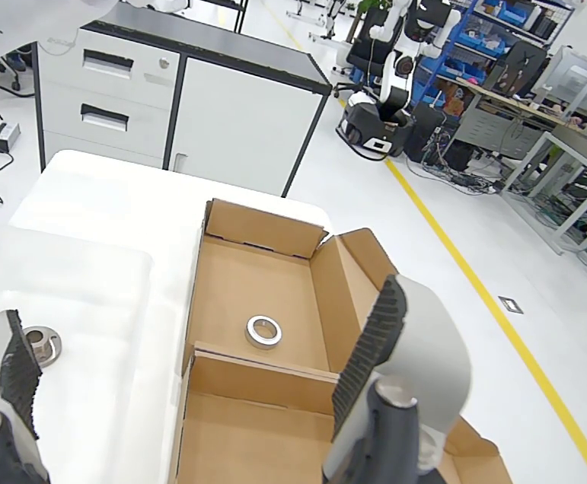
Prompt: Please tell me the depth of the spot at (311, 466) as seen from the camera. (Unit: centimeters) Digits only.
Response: 38.6

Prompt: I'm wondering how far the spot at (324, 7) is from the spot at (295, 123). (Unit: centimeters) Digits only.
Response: 621.6

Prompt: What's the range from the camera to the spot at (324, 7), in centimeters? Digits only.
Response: 627.4

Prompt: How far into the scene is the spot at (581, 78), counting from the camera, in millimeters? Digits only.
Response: 4166

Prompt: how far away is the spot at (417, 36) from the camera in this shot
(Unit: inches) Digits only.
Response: 146.7

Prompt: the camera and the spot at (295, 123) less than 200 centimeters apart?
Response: Yep.

